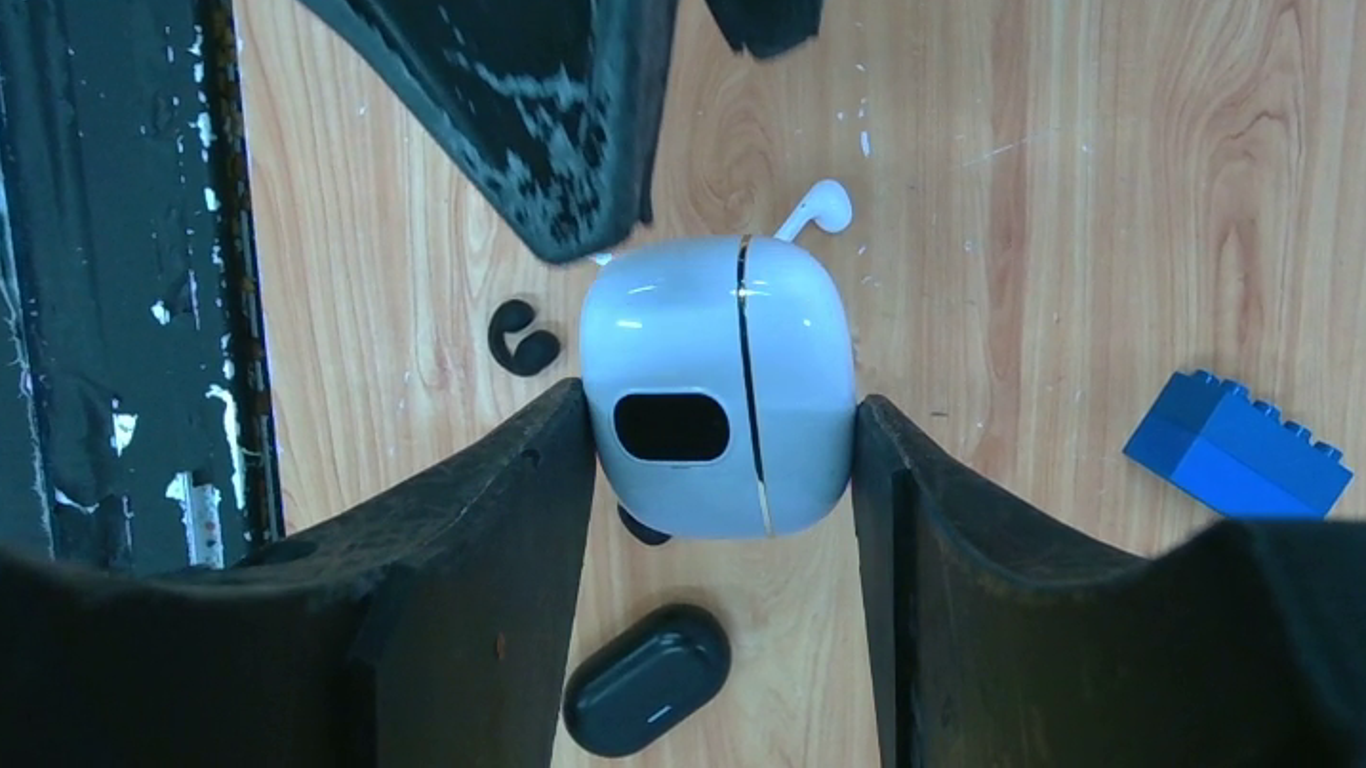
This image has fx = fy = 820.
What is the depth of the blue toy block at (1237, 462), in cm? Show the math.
Physical size ≈ 4.3 cm
Opposite edges: (1209, 508), (1273, 407)
Size in the image = √((1273 − 1209)² + (508 − 407)²) = 120 px
Distance = focal length × physical size / size in the image = 820 × 4.3 / 120 = 29.4 cm
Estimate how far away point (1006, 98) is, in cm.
29.7
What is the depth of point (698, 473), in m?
0.13
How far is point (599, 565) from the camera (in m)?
0.31
